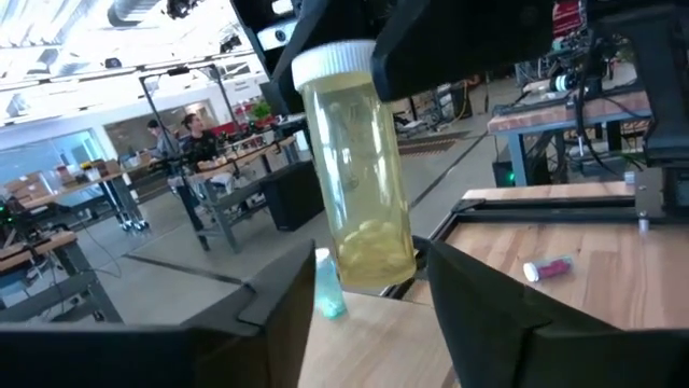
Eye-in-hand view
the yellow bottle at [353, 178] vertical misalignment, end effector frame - Up by 2.9 cm
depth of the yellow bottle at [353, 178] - 9.1 cm
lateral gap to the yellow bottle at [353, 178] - Left by 0.8 cm
